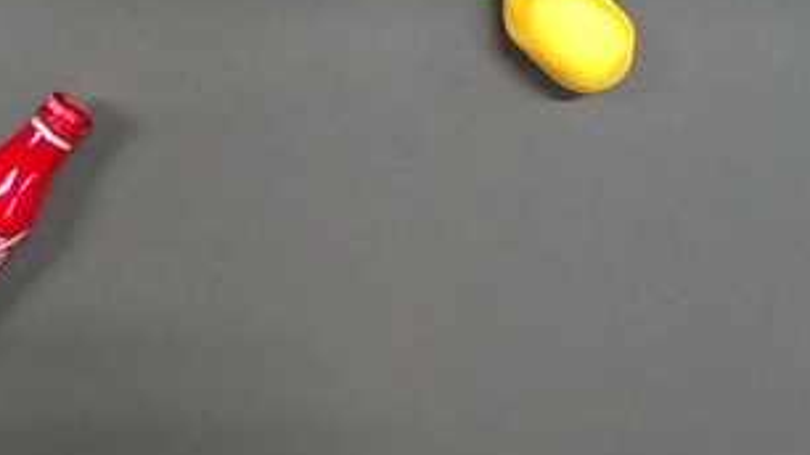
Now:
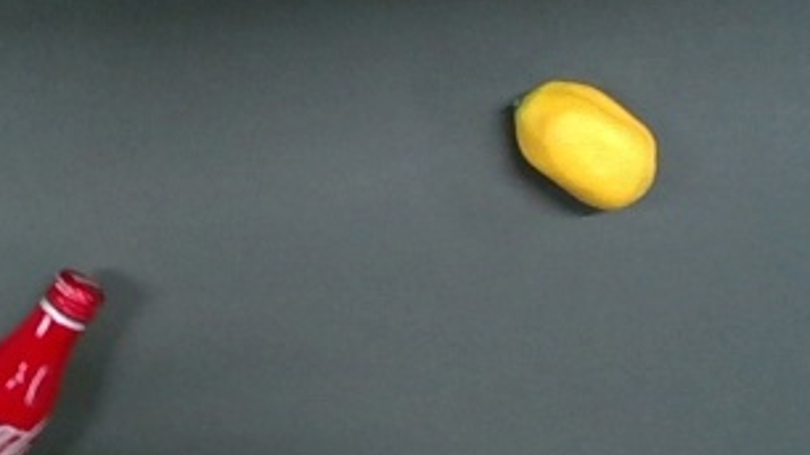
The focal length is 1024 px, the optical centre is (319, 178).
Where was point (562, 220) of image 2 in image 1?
[537, 101]
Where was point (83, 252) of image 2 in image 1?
[78, 80]
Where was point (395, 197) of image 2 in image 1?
[381, 60]
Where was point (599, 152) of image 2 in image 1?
[580, 35]
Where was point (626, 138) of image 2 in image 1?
[608, 26]
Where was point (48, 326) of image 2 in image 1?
[37, 141]
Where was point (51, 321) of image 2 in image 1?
[40, 137]
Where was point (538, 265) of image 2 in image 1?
[510, 142]
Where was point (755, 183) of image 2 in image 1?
[728, 87]
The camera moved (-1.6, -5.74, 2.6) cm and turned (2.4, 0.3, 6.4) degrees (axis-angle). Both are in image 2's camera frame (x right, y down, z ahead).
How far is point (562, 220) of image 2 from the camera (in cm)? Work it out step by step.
In image 1: (537, 101)
Lens distortion: small
With the camera's turn undone = (537, 101) rotated by (-2.4, -0.3, -6.4) degrees = (523, 121)
Disparity in y = 121 - 220 = -99 px
Pixels from centre = 121 - 178 = -57 px
Depth = (focal length * move down - pixels from centre * move ahead) / disparity = (1024 * (-5.74) - (-57) * 2.6) / (-99) = (-5877.76 - (-148.2)) / (-99) = -5729.56 / (-99) = 57.9 cm
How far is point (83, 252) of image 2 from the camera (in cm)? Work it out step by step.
In image 1: (78, 80)
Lens distortion: small
With the camera's turn undone = (78, 80) rotated by (-2.4, -0.3, -6.4) degrees = (66, 151)
Disparity in y = 151 - 252 = -101 px
Pixels from centre = 151 - 178 = -27 px
Depth = (focal length * move down - pixels from centre * move ahead) / disparity = (1024 * (-5.74) - (-27) * 2.6) / (-101) = (-5877.76 - (-70.2)) / (-101) = -5807.56 / (-101) = 57.5 cm
